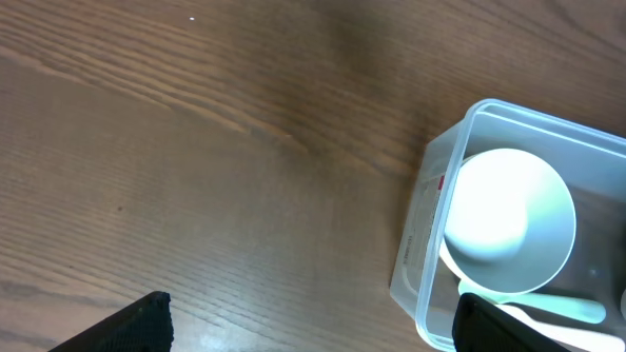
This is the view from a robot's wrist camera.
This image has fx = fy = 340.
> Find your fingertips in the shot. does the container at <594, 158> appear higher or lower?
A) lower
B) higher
B)
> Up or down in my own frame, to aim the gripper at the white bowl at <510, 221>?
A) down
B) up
A)
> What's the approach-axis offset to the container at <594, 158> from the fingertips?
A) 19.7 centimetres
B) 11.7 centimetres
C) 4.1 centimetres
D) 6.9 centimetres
A)
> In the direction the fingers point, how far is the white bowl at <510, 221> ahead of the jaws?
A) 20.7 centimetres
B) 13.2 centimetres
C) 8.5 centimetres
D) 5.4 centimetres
A)
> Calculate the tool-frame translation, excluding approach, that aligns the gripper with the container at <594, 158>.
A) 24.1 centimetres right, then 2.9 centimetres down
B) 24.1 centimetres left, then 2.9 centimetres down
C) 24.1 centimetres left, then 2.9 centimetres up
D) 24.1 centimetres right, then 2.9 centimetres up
A)
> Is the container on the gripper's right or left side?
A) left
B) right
B)
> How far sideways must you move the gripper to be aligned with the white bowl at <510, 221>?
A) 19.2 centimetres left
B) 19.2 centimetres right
B)
